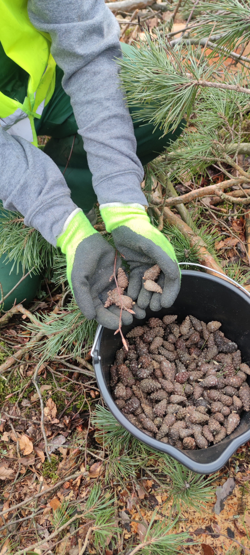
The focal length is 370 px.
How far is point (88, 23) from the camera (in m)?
0.601
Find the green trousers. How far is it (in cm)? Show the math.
Pixel: (78, 161)
Opposite edges: (36, 131), (156, 156)
Span in pixels = sqrt((156 - 36)^2 + (156 - 131)^2) = 123 px
True span ≈ 27.0 cm
Depth = focal length * true span / span in pixels = 370 * 27.0 / 123 = 81.2 cm
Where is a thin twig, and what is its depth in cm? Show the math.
Pixel: (41, 411)
Opposite edges: (36, 364), (49, 461)
Span in pixels = sqrt((49 - 36)^2 + (461 - 364)^2) = 98 px
True span ≈ 19.6 cm
Depth = focal length * true span / span in pixels = 370 * 19.6 / 98 = 74.0 cm
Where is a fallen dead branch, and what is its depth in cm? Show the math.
Pixel: (193, 240)
Opposite edges: (164, 208), (225, 278)
Span in pixels = sqrt((225 - 164)^2 + (278 - 208)^2) = 93 px
True span ≈ 19.3 cm
Depth = focal length * true span / span in pixels = 370 * 19.3 / 93 = 76.8 cm
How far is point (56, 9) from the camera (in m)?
0.589
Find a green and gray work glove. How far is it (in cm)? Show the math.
Pixel: (91, 271)
Opposite edges: (73, 216), (111, 328)
Span in pixels = sqrt((111 - 73)^2 + (328 - 216)^2) = 118 px
True span ≈ 20.6 cm
Depth = focal length * true span / span in pixels = 370 * 20.6 / 118 = 64.6 cm
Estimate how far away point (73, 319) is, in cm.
69.9
